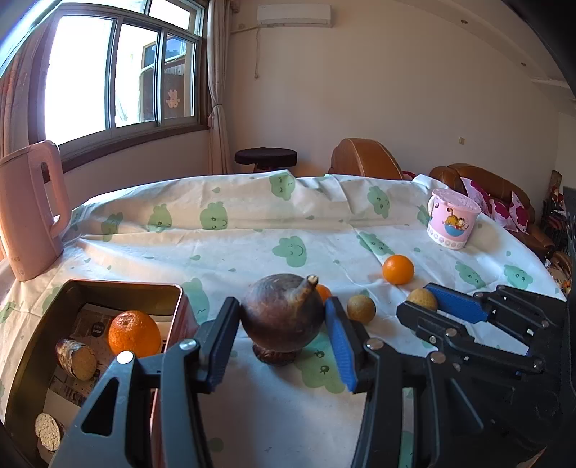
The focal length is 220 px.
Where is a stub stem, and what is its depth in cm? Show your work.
Position in the image: (304, 291)
Endpoints: (293, 303), (315, 275)
Span in the image = √((315 - 293)² + (303 - 275)²) = 36 px
True span ≈ 1.9 cm
Distance from the camera = focal length · true span / span in the image = 220 · 1.9 / 36 = 11.6 cm
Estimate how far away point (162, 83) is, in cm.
119.6
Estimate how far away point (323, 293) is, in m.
0.184
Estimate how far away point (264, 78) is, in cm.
187.9
